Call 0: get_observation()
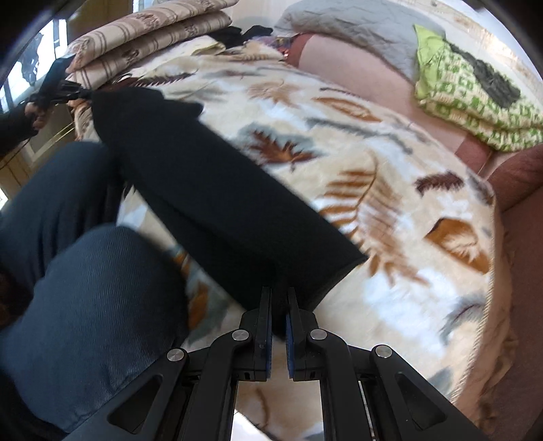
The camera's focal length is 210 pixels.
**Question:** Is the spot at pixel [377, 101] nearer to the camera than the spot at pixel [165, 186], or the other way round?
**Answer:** the spot at pixel [165, 186]

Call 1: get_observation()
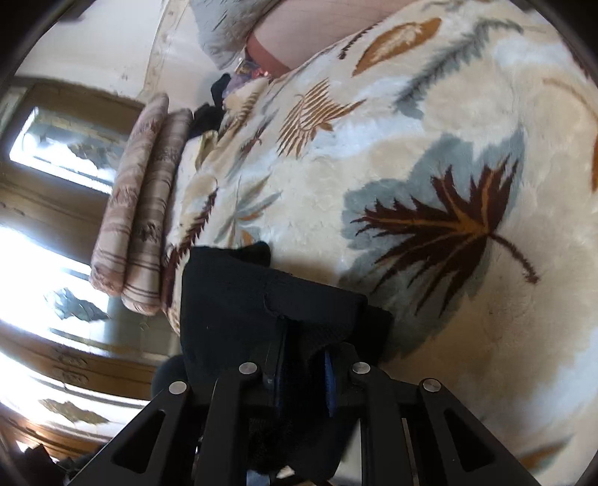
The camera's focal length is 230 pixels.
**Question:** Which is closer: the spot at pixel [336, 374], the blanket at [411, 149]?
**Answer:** the spot at pixel [336, 374]

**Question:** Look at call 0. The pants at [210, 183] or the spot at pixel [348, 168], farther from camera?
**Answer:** the spot at pixel [348, 168]

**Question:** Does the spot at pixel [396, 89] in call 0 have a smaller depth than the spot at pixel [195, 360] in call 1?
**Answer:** no

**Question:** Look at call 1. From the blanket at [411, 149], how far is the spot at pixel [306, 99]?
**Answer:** around 9.2 inches

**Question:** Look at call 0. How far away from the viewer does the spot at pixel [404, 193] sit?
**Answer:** around 9.9 inches

